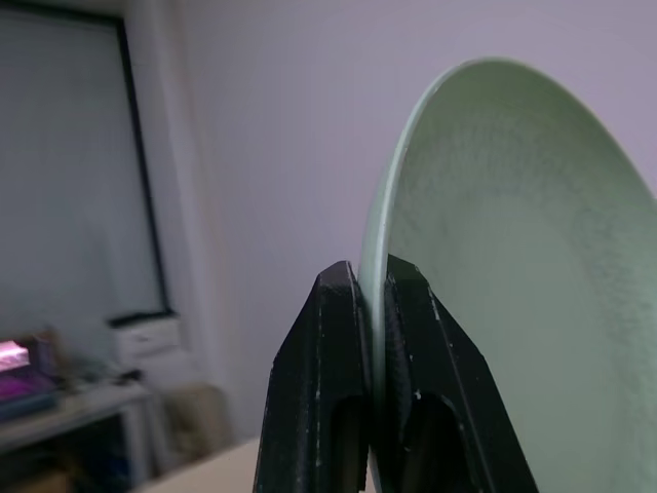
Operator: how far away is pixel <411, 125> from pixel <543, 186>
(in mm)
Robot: Around 101 millimeters
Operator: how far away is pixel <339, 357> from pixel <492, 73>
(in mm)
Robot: Around 114 millimeters
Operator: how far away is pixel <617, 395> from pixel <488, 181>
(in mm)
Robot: Around 108 millimeters
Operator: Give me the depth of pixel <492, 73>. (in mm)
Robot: Around 131 millimeters
